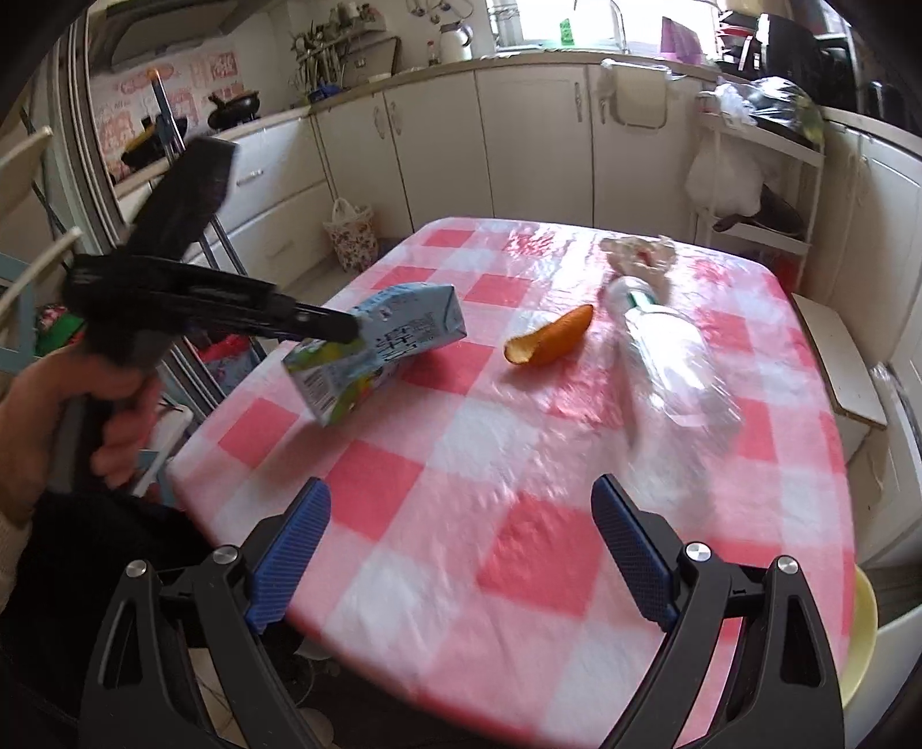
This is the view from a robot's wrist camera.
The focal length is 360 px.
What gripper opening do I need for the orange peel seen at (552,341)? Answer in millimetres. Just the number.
26

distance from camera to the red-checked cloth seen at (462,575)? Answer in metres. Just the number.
0.153

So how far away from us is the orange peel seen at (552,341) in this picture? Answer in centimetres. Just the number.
24.3

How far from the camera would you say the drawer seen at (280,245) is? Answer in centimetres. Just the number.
119.5

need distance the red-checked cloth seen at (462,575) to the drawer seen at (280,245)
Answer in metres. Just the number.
1.423

